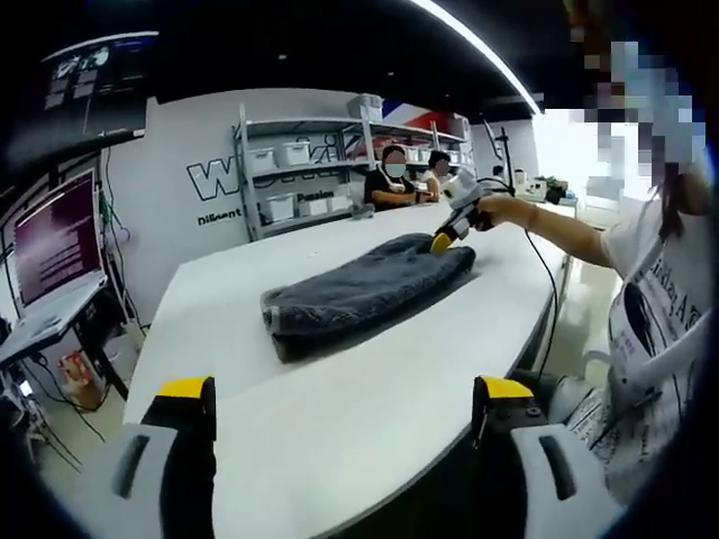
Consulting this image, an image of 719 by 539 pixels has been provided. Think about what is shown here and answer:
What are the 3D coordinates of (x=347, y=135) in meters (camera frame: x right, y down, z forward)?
(-0.090, -1.996, 3.053)

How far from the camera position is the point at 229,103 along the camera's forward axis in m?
2.079

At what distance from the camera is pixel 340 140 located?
9.931 ft

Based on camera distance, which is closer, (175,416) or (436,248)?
(175,416)

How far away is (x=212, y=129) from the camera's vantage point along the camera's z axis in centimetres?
206.4

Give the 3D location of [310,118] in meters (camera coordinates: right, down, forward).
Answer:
(-0.465, -1.653, 2.137)

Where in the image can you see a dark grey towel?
(360, 292)

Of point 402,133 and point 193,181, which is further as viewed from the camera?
point 402,133

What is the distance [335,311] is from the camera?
27.8 cm

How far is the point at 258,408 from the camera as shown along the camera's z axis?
0.185m

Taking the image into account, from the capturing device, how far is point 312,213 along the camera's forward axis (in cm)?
247.2

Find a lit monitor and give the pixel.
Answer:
(51, 236)

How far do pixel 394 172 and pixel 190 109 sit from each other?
100.61 inches

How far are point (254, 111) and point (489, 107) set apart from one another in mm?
5041

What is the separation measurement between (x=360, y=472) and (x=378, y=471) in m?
0.013

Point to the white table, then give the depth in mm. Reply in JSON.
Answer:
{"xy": [337, 416], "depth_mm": 175}

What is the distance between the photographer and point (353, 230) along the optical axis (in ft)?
3.217

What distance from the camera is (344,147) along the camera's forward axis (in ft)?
10.089

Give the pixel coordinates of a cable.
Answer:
(553, 284)

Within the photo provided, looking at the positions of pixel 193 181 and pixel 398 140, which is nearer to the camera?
pixel 193 181

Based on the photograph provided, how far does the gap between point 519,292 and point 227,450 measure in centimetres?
43.0
